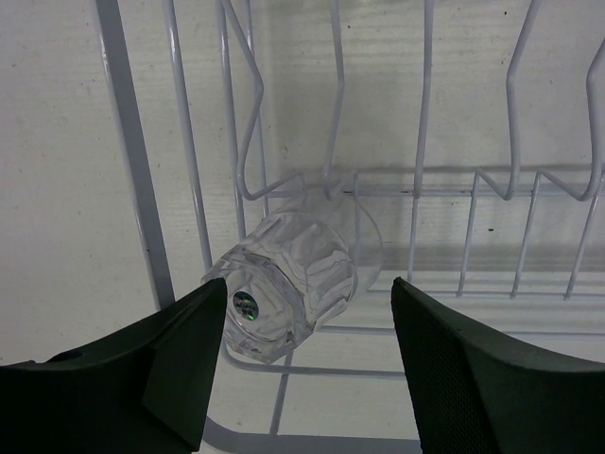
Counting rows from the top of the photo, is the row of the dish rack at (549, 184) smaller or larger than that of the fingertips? Smaller.
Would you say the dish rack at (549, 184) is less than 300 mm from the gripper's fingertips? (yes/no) Yes.
